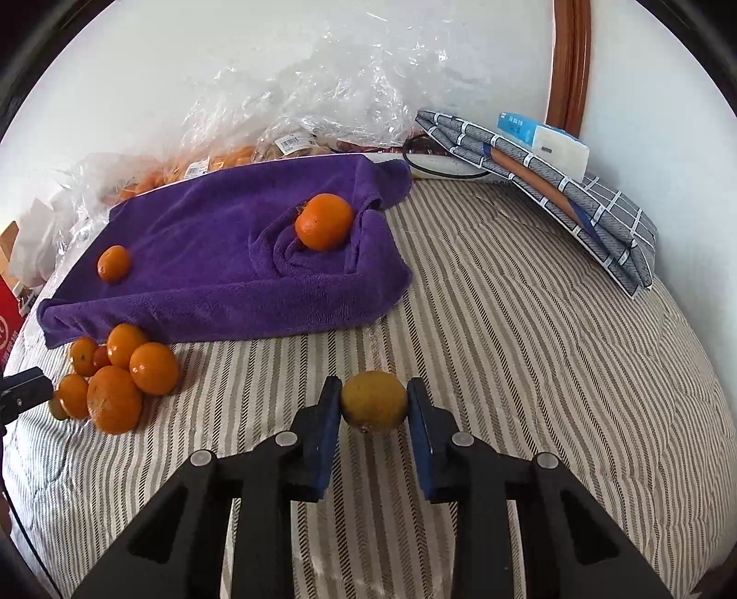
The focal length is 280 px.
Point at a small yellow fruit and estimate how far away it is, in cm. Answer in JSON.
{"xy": [374, 402], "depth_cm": 9.9}
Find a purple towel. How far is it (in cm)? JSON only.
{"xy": [221, 277], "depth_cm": 19.2}
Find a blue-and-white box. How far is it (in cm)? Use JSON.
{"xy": [544, 138], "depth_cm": 24.6}
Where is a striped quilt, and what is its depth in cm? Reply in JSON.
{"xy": [507, 346], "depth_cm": 15.5}
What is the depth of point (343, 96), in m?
0.30
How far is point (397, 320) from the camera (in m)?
0.17
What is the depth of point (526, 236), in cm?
23.4
